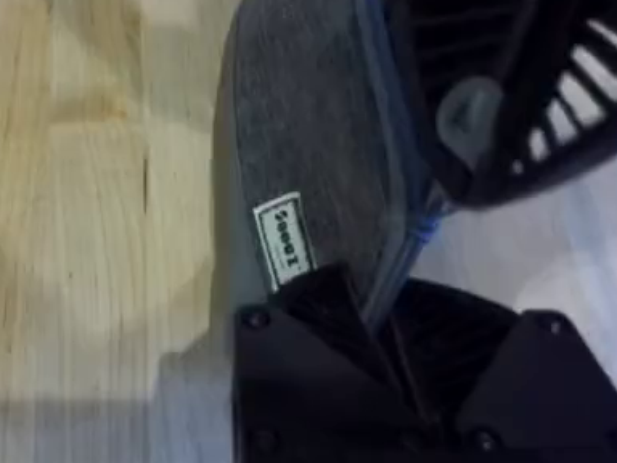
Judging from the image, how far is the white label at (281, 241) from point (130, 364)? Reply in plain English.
Somewhere around 0.090 metres.
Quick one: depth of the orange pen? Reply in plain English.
I don't see an orange pen.
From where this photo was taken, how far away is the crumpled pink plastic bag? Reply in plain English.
This photo doesn't show any crumpled pink plastic bag.
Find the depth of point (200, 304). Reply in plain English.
About 0.263 metres from the camera.
